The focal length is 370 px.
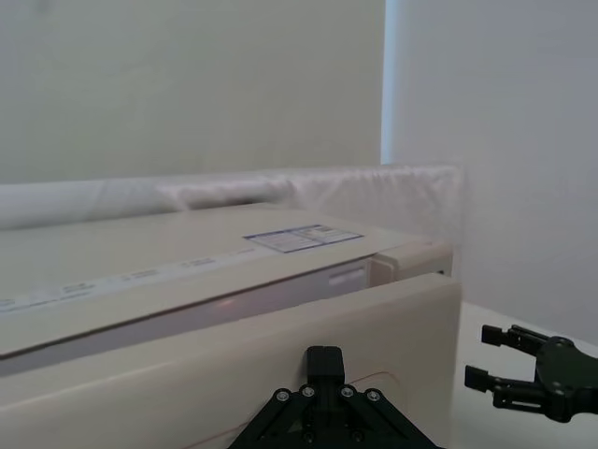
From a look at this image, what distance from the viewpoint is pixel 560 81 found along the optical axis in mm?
744

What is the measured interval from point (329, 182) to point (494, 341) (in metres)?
0.356

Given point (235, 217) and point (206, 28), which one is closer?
point (235, 217)

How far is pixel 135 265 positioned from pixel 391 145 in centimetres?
85.9

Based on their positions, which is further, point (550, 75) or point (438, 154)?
point (438, 154)

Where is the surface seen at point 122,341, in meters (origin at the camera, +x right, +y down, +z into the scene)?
(-0.081, 0.053, 0.166)

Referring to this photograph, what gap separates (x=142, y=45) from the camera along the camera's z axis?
0.527 m

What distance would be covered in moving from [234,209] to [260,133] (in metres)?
0.254

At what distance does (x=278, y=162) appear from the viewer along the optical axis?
2.392 ft

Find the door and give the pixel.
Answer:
[169, 375]

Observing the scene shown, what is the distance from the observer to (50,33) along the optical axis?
1.489ft

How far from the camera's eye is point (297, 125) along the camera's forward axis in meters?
0.751

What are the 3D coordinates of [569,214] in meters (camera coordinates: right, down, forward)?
(0.559, -0.021, 0.768)

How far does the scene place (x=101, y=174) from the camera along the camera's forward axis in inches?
20.21

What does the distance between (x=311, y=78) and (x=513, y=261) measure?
61.7 centimetres

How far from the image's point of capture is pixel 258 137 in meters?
0.687

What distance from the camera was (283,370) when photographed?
0.168m
